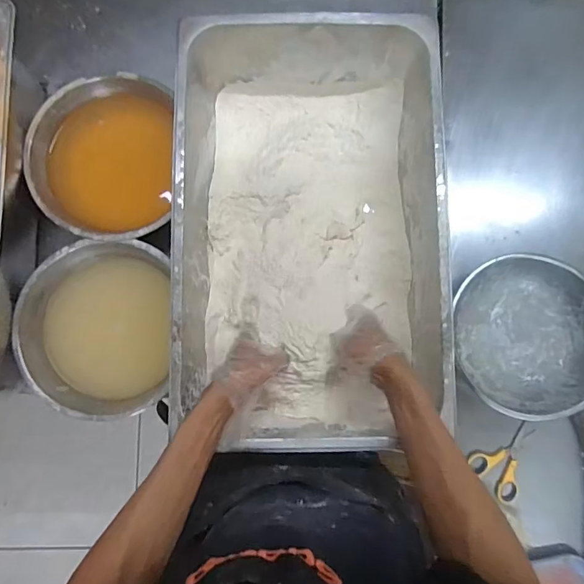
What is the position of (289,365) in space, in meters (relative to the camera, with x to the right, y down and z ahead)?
(-0.003, 0.091, 0.564)

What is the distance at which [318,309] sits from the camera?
0.58 m

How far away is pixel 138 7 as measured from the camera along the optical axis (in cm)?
71.9

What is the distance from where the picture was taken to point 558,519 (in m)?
0.66

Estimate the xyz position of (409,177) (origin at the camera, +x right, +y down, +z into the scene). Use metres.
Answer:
(0.170, -0.165, 0.640)

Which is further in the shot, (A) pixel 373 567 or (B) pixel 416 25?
(B) pixel 416 25

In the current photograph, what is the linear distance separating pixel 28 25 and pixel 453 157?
28.19 inches

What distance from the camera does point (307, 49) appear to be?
2.025ft

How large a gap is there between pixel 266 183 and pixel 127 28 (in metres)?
0.36

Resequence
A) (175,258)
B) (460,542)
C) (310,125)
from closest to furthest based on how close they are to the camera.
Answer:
(460,542)
(175,258)
(310,125)

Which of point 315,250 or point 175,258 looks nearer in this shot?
point 175,258

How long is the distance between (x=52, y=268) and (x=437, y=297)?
497 millimetres

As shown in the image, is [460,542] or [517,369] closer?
[460,542]

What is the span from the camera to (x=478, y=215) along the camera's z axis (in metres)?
0.70

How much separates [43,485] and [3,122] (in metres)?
1.36

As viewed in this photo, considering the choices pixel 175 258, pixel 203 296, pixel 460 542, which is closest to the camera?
pixel 460 542

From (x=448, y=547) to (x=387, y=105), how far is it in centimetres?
58.4

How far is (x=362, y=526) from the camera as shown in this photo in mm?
451

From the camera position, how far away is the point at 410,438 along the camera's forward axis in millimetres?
458

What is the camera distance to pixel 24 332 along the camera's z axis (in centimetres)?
60.5

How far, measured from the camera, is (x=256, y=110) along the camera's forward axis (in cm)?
69.4

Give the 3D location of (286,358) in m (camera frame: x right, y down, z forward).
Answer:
(-0.007, 0.083, 0.562)

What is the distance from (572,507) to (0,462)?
1591mm
